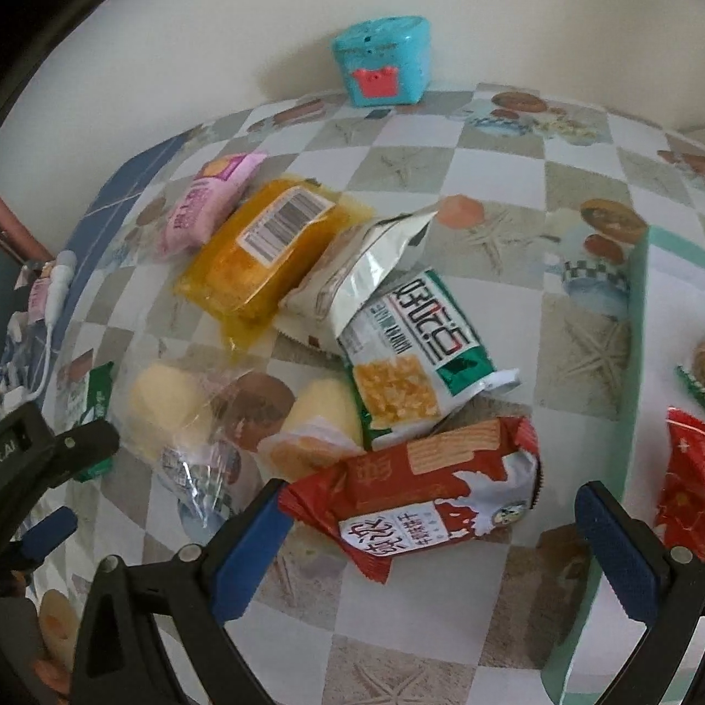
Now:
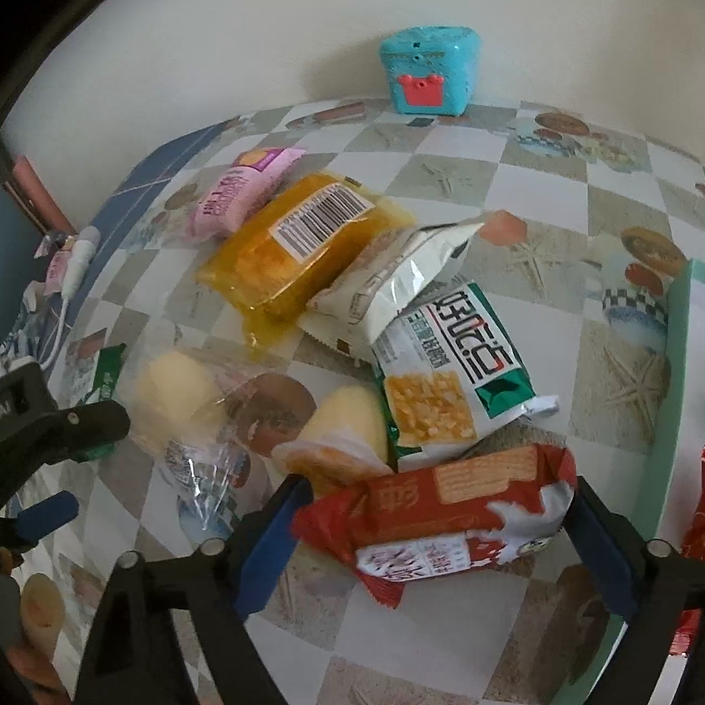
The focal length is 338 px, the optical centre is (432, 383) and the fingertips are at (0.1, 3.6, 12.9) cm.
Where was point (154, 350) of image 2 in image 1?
[141, 364]
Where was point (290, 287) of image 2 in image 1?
[261, 291]
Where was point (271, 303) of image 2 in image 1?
[245, 308]
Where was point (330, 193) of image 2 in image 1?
[290, 197]
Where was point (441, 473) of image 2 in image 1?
[411, 448]
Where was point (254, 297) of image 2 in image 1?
[229, 303]
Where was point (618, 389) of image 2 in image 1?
[582, 358]
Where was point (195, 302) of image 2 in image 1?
[175, 314]
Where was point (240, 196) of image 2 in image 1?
[207, 208]
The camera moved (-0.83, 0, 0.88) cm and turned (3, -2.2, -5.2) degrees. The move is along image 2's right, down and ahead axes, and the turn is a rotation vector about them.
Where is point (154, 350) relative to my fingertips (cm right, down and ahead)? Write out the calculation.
Same point in image 1: (141, 364)
Lens distortion: too large to triangulate
Depth by eye ≈ 16.0 cm
Right of the camera ≈ -17.7 cm
Down from the camera ≈ -2.1 cm
Offset = (right, down, depth) - fingertips = (-17.7, -2.1, 16.0) - (0.1, 3.6, 12.9) = (-17.8, -5.7, 3.1) cm
Between the fingers? no
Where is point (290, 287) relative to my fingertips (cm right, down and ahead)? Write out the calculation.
Same point in image 1: (261, 291)
Lens distortion: too large to triangulate
Depth by eye ≈ 14.3 cm
Right of the camera ≈ -6.6 cm
Down from the camera ≈ -4.5 cm
Offset = (right, down, depth) - fingertips = (-6.6, -4.5, 14.3) - (0.1, 3.6, 12.9) = (-6.7, -8.1, 1.4) cm
Between the fingers? no
